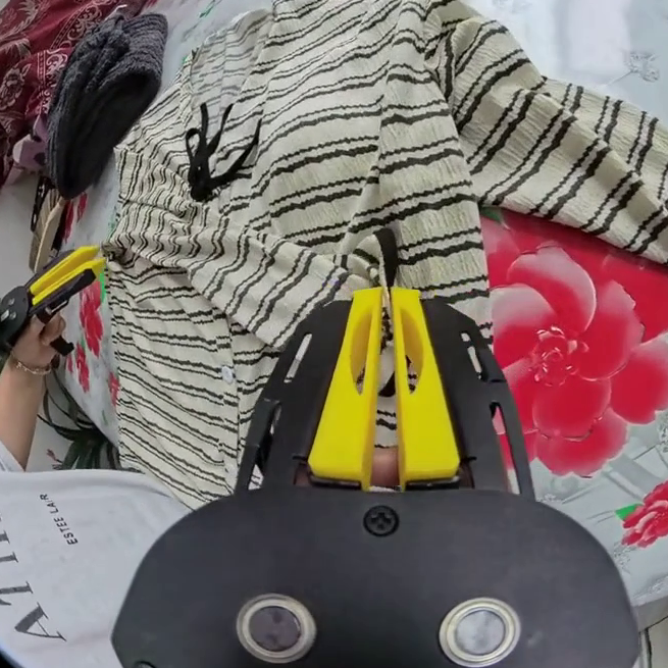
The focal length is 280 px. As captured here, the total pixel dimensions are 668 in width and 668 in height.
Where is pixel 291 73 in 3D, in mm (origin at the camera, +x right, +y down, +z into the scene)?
(-45, -217, 179)

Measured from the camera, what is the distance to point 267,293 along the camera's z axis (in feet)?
0.693

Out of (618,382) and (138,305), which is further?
(138,305)

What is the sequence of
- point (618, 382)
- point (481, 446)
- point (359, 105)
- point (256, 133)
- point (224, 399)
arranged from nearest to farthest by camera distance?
point (481, 446) → point (618, 382) → point (359, 105) → point (256, 133) → point (224, 399)

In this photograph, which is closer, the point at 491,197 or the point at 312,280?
the point at 491,197

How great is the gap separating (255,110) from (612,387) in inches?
13.37

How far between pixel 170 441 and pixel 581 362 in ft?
1.402

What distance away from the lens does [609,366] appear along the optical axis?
0.117 metres

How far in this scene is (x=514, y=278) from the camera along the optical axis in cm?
13.9

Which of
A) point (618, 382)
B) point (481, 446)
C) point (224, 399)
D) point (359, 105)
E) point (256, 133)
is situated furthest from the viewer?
point (224, 399)

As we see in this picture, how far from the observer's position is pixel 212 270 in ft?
0.780

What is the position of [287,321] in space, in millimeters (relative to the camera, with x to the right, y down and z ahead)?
(-35, -9, 208)

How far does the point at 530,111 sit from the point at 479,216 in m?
0.072

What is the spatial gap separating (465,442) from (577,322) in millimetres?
127

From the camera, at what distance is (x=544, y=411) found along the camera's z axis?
0.141 meters

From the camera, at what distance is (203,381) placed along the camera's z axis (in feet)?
0.938

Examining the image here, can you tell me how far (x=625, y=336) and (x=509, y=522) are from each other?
0.154 metres

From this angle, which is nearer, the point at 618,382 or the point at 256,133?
the point at 618,382

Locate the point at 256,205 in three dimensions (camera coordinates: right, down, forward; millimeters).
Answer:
(-64, -99, 208)

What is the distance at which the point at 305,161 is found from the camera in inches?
6.54

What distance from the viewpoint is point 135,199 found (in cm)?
30.6

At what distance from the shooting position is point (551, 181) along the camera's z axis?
0.112m

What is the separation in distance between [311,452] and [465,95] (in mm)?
193
